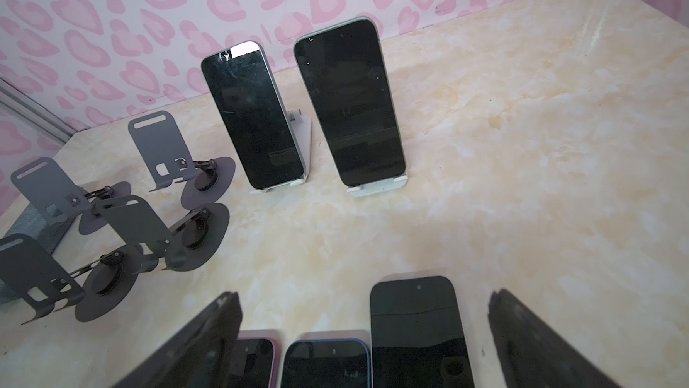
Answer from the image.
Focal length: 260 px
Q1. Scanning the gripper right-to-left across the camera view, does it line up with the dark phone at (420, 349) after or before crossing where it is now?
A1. Before.

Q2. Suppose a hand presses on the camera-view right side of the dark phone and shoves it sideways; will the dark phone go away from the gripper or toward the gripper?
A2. Toward the gripper.

